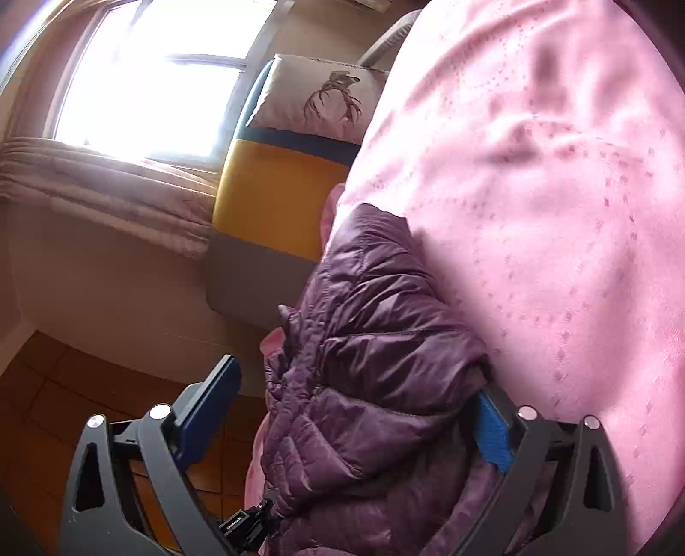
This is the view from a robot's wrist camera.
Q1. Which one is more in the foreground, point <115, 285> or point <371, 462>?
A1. point <371, 462>

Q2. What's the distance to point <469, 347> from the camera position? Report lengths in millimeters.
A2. 92mm

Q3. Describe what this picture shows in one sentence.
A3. A purple quilted garment lies on a pink-covered bed near a bright window, with gripper fingers in the foreground.

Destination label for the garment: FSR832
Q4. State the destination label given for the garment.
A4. FSR832

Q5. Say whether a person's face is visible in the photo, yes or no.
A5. No, no face is visible.

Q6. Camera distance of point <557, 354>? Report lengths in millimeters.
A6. 72mm

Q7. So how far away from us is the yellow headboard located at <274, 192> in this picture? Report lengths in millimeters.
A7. 927mm

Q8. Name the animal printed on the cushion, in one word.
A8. Deer

